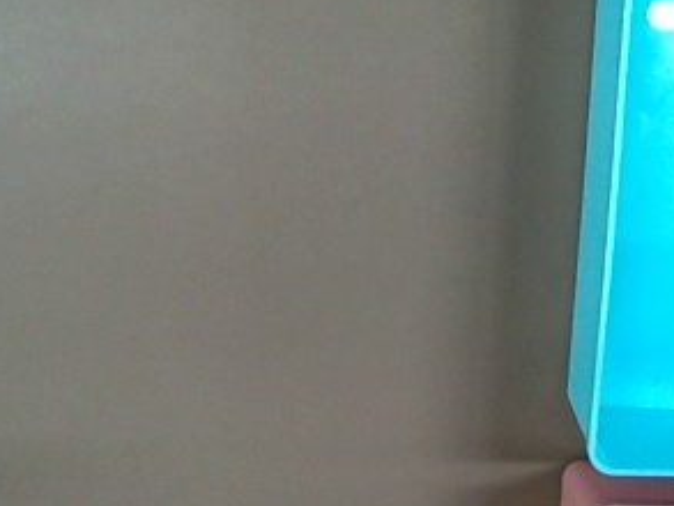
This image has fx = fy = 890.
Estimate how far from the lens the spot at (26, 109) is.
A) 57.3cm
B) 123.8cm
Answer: A
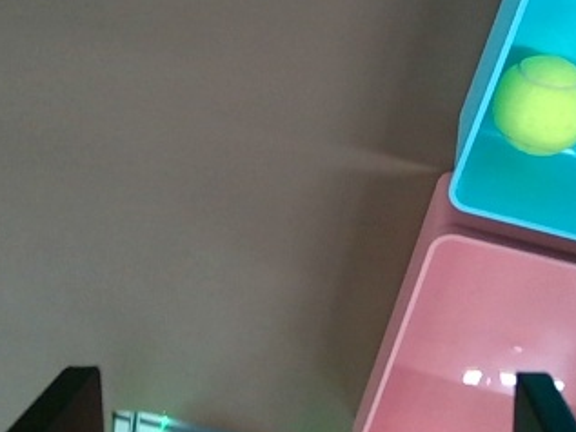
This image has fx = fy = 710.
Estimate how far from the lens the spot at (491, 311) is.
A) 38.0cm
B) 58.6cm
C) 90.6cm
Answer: B
